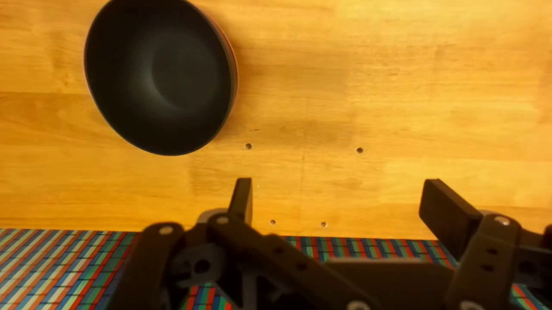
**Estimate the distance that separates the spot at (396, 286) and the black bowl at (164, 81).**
About 15.5 inches apart.

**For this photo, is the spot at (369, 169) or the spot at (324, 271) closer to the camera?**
I'd say the spot at (324, 271).

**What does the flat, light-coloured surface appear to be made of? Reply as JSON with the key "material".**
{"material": "wood"}

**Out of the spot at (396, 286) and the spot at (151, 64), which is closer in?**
The spot at (396, 286), I think.

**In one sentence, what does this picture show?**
A dark bowl sits on a light wooden surface, with black gripper parts in the foreground and a colourful striped fabric along the bottom.

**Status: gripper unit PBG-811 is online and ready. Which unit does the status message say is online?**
Gripper unit PBG-811

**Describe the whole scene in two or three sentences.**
The view looks down on a yellowish wooden surface with a few small dark holes or spots, and a round black-interior bowl rests at the upper left. A multicoloured striped material runs along the bottom. Black gripper fingers and their mechanism reach in from the lower edge, with nothing held between them.

